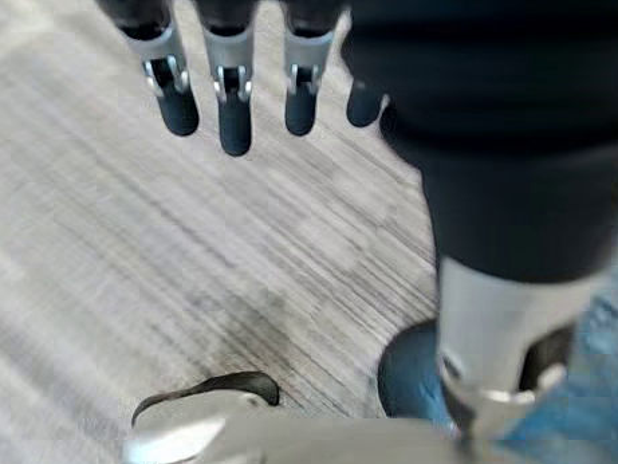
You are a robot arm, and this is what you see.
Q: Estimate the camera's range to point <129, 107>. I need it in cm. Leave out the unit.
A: 58.4
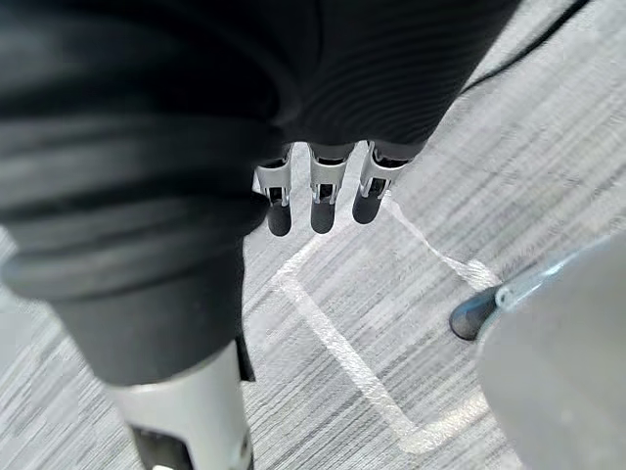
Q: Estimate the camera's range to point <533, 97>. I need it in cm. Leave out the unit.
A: 48.8
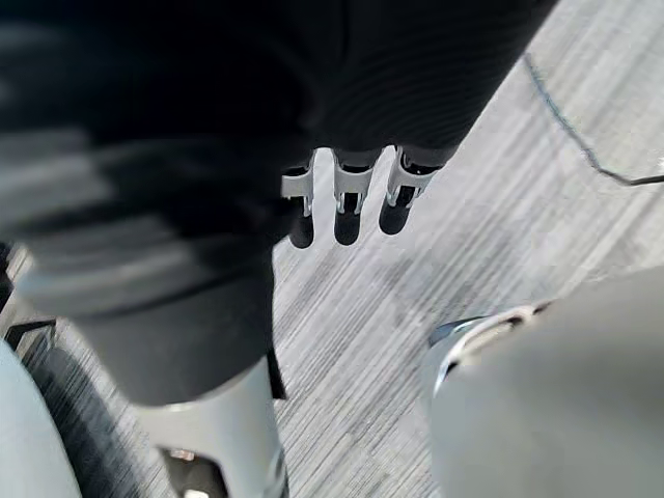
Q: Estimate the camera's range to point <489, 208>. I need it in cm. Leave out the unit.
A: 49.5
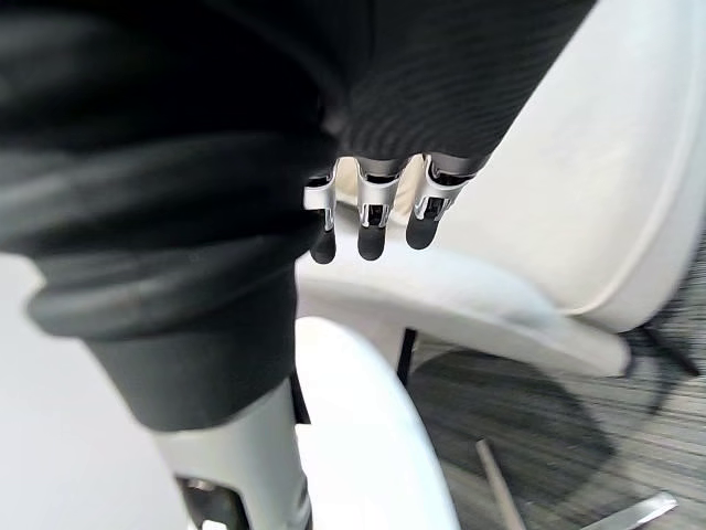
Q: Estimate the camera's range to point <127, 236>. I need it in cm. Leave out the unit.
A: 4.6
